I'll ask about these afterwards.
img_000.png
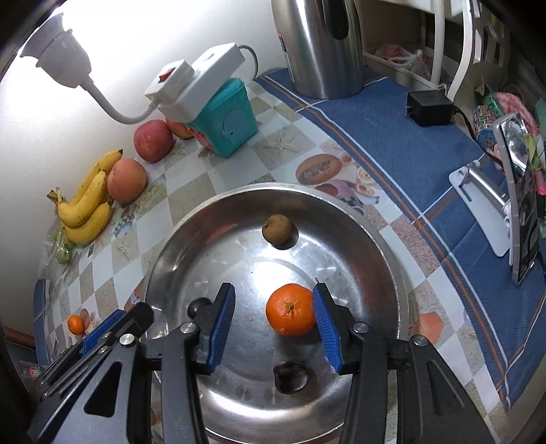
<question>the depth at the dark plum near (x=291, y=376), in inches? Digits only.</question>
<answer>5.1</answer>
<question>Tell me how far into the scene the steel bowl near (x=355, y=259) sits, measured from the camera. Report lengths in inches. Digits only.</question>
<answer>6.4</answer>
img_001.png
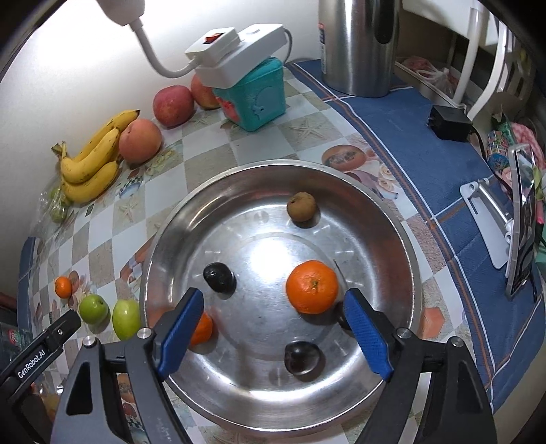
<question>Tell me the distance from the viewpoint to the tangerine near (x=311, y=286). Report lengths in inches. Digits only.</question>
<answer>5.5</answer>
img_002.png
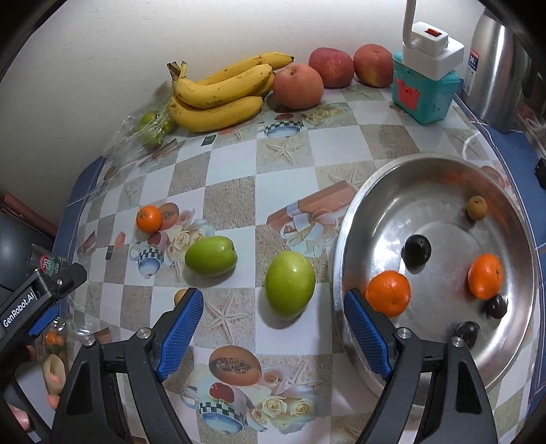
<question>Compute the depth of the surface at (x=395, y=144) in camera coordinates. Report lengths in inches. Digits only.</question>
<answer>7.9</answer>
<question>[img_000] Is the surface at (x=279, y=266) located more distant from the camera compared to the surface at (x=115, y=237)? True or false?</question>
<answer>false</answer>
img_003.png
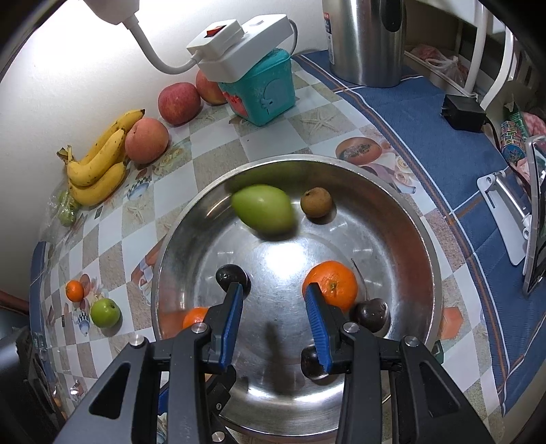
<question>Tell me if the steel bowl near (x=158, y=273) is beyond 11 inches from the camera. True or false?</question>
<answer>false</answer>
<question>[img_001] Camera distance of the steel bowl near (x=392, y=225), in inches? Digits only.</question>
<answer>5.8</answer>
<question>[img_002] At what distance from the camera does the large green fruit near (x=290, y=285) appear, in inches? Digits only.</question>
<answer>5.8</answer>
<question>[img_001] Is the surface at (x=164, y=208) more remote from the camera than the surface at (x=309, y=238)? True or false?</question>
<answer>true</answer>
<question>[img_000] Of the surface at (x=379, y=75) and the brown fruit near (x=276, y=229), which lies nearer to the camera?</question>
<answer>brown fruit near (x=276, y=229)</answer>
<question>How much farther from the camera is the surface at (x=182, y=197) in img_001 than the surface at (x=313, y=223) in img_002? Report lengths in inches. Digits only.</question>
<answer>1.4</answer>
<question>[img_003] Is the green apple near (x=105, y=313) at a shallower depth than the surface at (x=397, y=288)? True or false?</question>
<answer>false</answer>
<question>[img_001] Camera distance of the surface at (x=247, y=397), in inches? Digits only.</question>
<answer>5.5</answer>
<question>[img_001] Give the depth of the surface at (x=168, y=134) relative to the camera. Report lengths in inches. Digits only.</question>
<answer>11.7</answer>
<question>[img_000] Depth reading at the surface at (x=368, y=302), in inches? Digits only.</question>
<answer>5.9</answer>
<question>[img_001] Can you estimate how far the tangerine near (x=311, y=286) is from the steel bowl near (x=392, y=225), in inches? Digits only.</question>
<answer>3.2</answer>
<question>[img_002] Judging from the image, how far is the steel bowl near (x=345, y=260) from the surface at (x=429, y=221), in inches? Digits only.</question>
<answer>4.2</answer>
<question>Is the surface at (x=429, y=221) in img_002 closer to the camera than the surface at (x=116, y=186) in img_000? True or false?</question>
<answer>true</answer>
